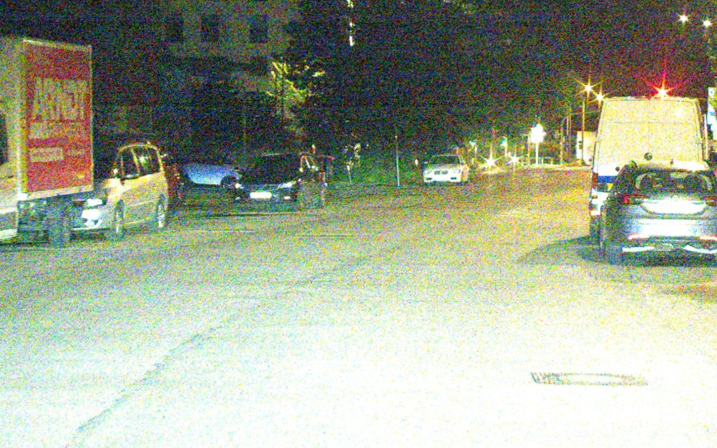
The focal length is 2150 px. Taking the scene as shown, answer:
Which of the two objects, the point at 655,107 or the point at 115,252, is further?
the point at 655,107

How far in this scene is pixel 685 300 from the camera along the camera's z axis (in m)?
23.6

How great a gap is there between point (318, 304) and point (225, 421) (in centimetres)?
907

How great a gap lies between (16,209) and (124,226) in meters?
6.95

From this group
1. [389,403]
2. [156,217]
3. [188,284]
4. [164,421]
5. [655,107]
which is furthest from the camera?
[156,217]

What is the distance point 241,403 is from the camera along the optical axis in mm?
13316

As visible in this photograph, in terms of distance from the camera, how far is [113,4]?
40988mm

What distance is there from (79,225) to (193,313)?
13802 millimetres

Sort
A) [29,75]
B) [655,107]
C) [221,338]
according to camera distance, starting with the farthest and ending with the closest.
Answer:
[655,107] → [29,75] → [221,338]

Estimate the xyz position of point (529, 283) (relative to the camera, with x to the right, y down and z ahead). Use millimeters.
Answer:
(2060, 706, 25974)

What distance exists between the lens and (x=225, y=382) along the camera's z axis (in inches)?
577

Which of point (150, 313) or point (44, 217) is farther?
point (44, 217)

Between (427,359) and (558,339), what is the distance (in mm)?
2267

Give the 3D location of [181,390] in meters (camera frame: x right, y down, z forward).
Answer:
(-1.16, 1.09, 14.16)

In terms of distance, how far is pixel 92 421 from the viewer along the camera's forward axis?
41.6 ft

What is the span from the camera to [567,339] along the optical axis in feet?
59.3

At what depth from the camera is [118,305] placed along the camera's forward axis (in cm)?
2157

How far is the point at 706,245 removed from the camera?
1210 inches

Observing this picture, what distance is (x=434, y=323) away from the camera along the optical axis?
1967cm

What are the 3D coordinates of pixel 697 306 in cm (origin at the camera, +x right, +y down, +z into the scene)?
(354, 86, 2257)

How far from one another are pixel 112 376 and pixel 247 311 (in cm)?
584

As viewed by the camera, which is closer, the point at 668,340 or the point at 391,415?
the point at 391,415

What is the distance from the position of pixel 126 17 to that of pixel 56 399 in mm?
27992
